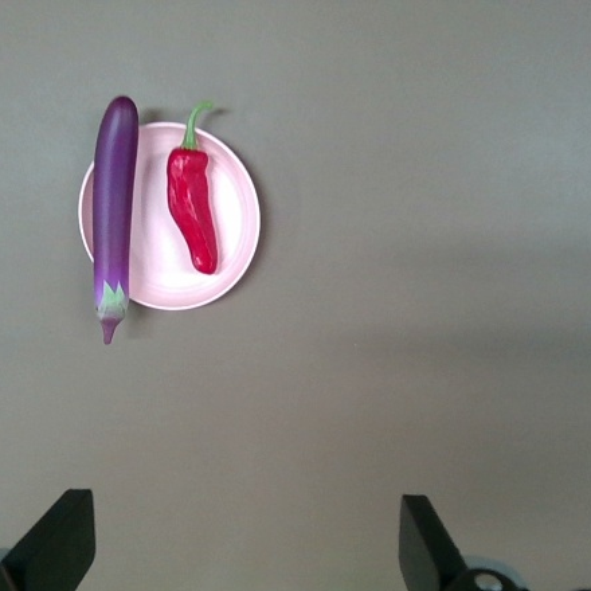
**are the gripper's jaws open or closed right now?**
wide open

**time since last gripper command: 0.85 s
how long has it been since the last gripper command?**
0.85 s

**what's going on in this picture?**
a purple eggplant and a red chili are lying on a round pink plate on a plain grayish surface, with the two dark gripper jaws showing at the bottom.

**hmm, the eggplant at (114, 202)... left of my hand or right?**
left

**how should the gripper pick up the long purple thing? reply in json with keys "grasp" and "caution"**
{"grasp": "close the jaws across its narrow width near the middle", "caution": "lift straight up so the plate doesn't tip and the item beside it isn't bumped"}

